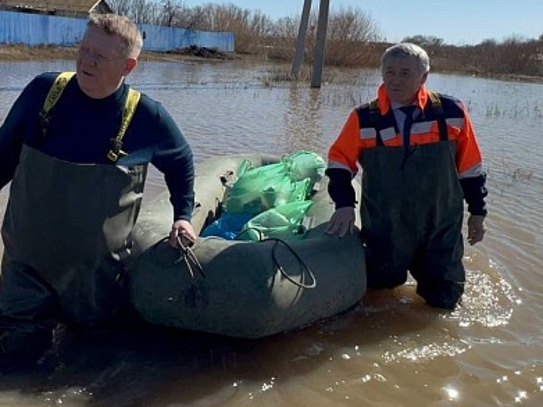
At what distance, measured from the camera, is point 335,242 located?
138 inches

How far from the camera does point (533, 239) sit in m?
5.71

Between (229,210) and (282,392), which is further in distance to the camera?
(229,210)

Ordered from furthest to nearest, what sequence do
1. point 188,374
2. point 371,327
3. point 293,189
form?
point 293,189 → point 371,327 → point 188,374

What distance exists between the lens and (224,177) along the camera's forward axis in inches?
187

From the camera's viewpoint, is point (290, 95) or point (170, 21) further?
point (170, 21)

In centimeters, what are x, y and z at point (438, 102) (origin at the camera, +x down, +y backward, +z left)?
(-57, -351, -92)

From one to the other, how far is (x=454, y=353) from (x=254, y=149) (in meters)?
5.70

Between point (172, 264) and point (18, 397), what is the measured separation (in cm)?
89

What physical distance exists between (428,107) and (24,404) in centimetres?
252

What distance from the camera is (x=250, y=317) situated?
301 centimetres

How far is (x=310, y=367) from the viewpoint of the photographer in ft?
10.8

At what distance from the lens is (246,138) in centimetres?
978

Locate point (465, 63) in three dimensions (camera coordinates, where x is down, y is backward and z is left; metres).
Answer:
(-11.42, -50.78, -15.62)

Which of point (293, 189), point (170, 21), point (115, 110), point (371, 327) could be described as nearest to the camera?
point (115, 110)

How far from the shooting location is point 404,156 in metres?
3.51

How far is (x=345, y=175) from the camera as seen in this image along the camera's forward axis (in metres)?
3.58

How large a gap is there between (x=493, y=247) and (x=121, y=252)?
358 centimetres

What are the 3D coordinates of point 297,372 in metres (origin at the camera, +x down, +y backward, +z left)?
(0.85, -3.22, -0.12)

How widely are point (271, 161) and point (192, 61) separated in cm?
2885

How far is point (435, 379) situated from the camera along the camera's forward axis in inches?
129

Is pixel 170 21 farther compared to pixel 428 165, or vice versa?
pixel 170 21

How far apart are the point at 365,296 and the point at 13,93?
11265 millimetres
